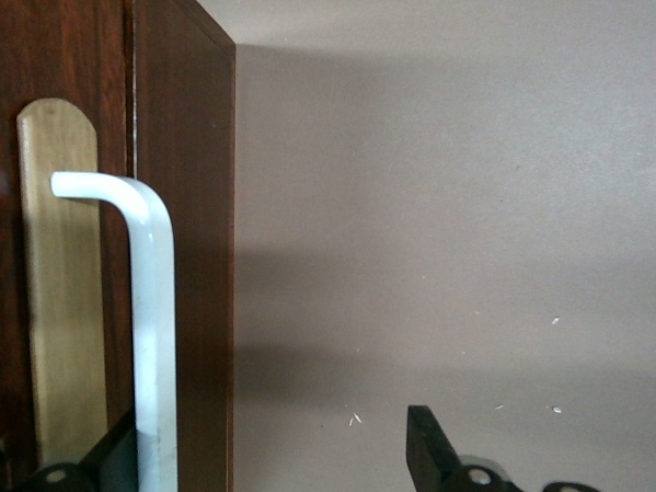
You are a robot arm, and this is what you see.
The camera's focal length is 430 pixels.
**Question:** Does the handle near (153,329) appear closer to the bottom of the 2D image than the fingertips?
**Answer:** No.

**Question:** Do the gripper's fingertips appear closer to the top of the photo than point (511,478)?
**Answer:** Yes.

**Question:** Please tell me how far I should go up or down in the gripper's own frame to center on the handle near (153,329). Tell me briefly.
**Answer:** Looks like 4.9 cm up.

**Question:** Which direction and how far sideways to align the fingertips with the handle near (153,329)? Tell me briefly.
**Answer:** My estimate is 3.3 cm left.

